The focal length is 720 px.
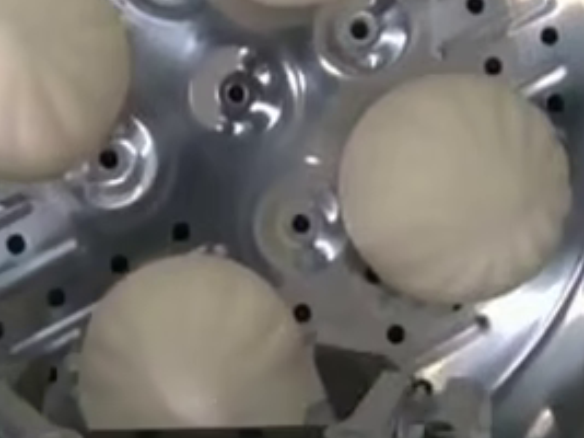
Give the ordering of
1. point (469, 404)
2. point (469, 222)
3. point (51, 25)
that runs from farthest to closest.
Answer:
point (469, 222) > point (51, 25) > point (469, 404)

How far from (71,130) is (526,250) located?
139 mm

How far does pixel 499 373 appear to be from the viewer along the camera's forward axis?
10.09 inches

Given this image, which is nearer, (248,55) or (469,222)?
(469,222)

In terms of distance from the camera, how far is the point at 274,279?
26.2 centimetres

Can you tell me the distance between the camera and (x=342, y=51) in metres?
0.27

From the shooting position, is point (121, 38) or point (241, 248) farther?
point (241, 248)

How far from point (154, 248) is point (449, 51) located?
0.425 ft

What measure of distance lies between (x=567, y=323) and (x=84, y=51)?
17.8cm

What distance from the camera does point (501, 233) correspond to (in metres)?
0.23

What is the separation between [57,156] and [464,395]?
0.13 m

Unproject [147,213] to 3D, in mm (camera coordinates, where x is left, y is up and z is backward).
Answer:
(52, 2, -252)

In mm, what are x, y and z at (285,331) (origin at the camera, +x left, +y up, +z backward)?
(3, -37, -245)

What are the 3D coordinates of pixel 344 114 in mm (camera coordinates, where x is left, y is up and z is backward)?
(-18, 38, -269)

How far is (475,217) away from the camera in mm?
228

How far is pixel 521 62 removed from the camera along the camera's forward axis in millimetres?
279

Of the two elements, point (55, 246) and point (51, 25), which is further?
point (55, 246)

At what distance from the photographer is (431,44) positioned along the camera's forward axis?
0.903 ft

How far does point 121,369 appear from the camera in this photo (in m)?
0.22

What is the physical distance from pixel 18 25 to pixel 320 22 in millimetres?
115

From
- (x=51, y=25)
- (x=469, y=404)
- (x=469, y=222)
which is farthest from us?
(x=469, y=222)

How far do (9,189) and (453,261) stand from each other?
0.488 ft

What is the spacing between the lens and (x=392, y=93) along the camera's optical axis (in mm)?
253
